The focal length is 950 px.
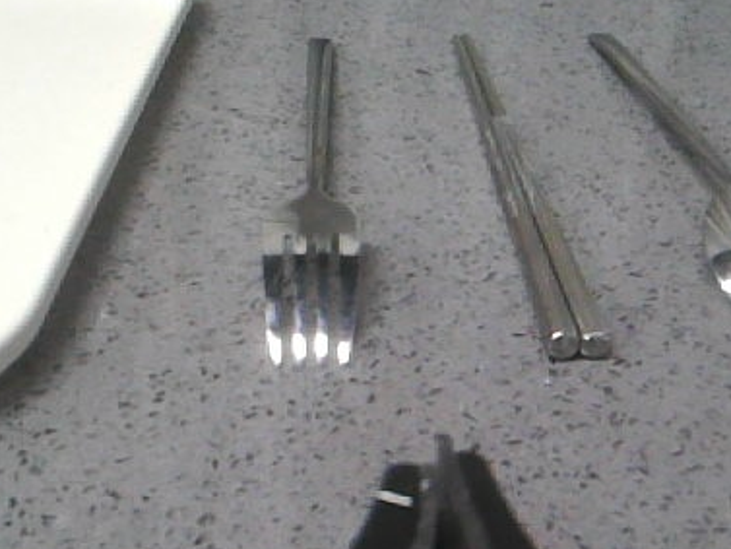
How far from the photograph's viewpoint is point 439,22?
0.379 metres

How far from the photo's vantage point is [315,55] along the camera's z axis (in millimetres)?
344

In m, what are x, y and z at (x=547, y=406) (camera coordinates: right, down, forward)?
(0.038, 0.028, 0.199)

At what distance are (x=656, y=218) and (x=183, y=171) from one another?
135mm

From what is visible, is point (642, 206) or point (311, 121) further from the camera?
point (311, 121)

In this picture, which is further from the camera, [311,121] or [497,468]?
[311,121]

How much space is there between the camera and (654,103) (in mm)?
315

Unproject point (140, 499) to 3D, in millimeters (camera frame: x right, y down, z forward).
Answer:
(-41, 41, 178)

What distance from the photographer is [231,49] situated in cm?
35.2

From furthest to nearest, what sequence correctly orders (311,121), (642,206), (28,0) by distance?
(28,0) > (311,121) > (642,206)

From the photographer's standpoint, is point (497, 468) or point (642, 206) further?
point (642, 206)

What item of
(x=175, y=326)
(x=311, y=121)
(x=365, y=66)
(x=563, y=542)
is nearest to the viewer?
(x=563, y=542)

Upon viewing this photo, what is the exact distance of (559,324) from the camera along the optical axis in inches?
8.37

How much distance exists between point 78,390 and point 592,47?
243mm

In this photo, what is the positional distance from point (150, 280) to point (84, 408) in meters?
0.045

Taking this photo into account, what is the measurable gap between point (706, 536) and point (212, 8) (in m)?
0.291

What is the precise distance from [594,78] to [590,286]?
0.424 ft

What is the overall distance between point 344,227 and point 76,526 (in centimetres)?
9.0

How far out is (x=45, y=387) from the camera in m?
0.203

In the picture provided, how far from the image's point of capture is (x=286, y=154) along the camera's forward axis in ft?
0.946

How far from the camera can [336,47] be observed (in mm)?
357

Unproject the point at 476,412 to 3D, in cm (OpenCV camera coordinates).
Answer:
(2.3, 2.9, 19.7)

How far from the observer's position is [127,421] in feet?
0.638
